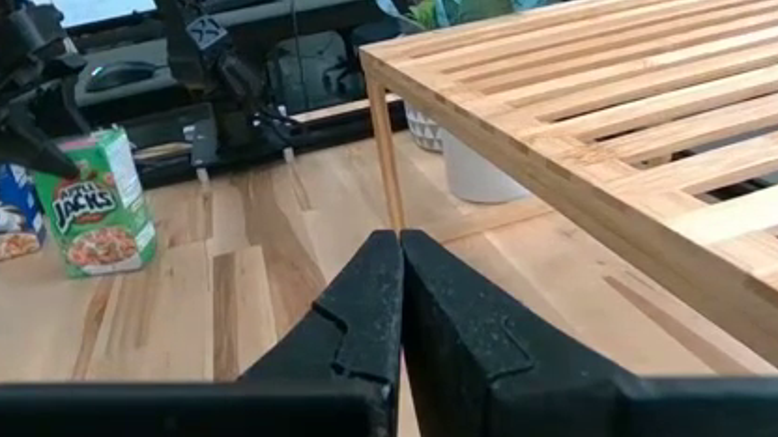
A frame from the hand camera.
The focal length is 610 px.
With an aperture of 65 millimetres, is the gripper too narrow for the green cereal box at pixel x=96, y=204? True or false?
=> true
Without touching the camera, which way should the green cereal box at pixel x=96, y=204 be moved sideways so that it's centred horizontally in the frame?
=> right
